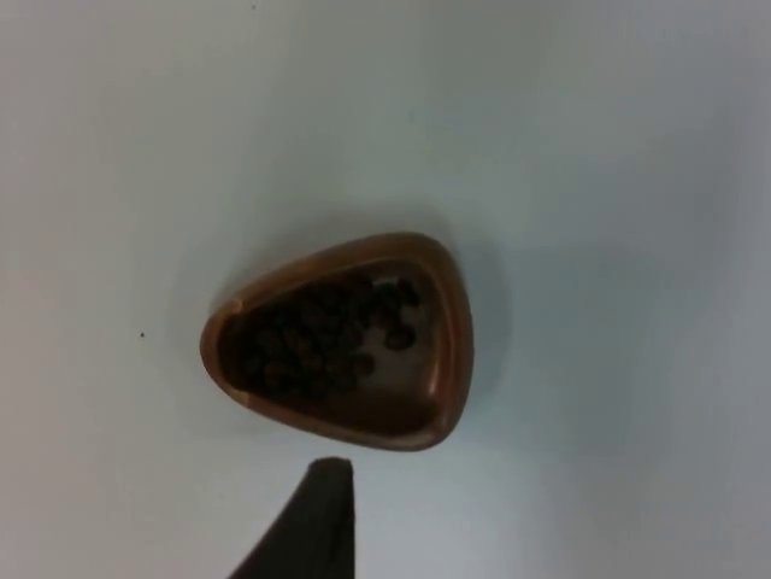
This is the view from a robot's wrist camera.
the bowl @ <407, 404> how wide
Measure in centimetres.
6.7 centimeters or so.
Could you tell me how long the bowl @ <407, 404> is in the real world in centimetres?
9.7 centimeters.
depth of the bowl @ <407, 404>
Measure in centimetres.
About 27.1 centimeters.
